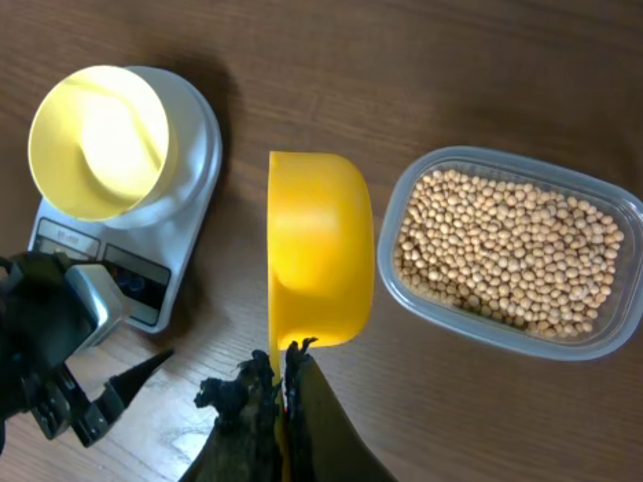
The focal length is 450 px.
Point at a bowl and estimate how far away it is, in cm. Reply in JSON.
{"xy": [488, 164], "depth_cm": 29.8}
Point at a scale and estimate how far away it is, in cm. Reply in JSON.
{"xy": [143, 241], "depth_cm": 38.9}
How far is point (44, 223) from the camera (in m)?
0.412
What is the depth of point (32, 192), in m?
0.441
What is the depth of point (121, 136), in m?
0.371
